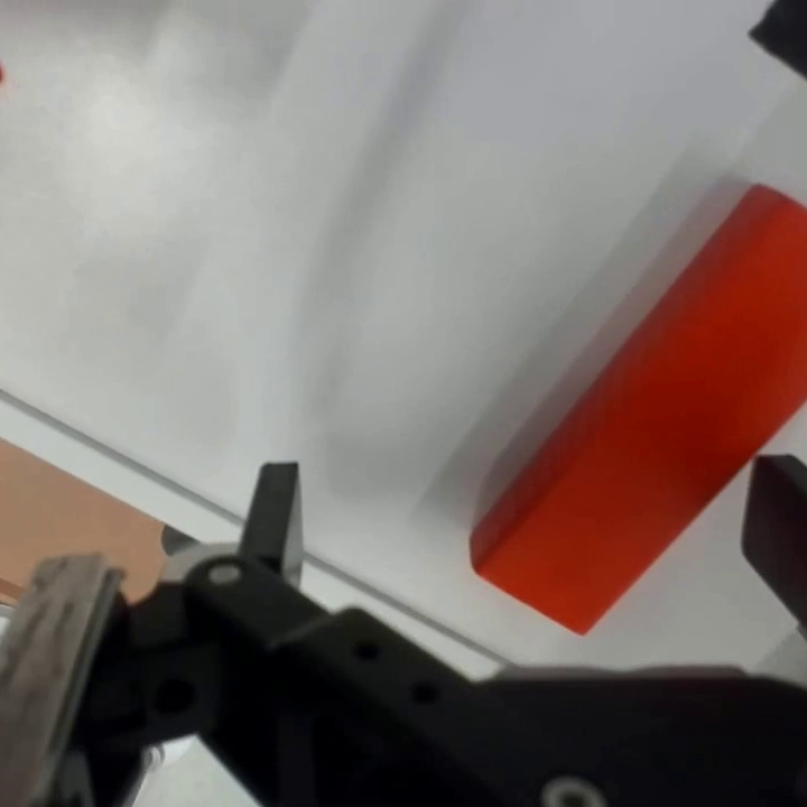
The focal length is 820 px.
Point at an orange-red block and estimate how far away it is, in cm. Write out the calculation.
Location: (781, 295)
Edges: (612, 360), (743, 466)
Span in pixels = sqrt((743 - 612)^2 + (466 - 360)^2) = 169 px
True span ≈ 3.2 cm
Depth = focal length * true span / span in pixels = 820 * 3.2 / 169 = 15.5 cm
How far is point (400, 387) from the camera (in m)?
0.170
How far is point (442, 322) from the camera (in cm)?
16.3
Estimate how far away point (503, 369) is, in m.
0.166
